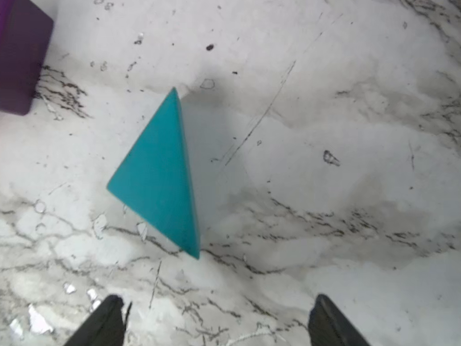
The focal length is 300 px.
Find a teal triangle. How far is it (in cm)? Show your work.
Location: (150, 181)
Endpoints: (108, 184), (189, 172)
Apparent span = √((189 - 108)² + (184 - 172)²) = 82 px
Physical span ≈ 2.8 cm
Distance from the camera = focal length × physical span / apparent span = 300 × 2.8 / 82 = 10.2 cm
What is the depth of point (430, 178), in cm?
13.8
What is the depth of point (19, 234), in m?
0.13
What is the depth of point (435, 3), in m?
0.14
